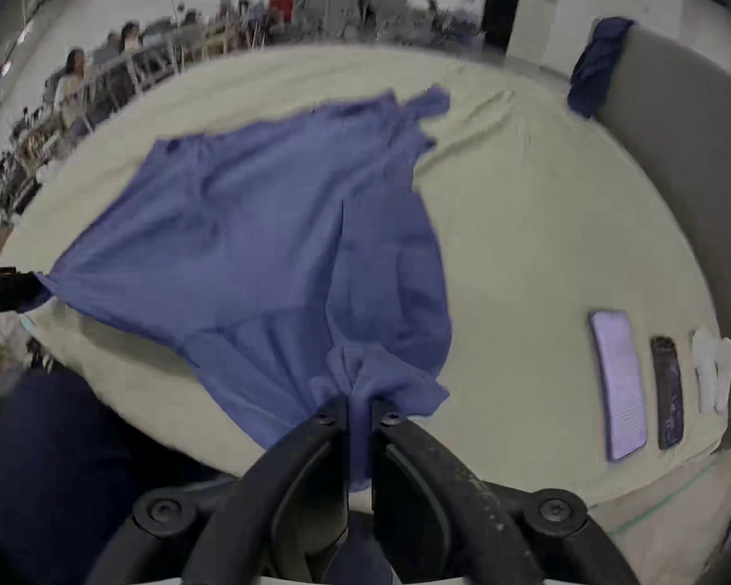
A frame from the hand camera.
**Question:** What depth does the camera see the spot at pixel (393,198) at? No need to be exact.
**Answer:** 213 millimetres.

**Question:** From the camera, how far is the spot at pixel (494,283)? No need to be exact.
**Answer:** 236 millimetres.

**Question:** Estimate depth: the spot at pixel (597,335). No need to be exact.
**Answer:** 206 millimetres.

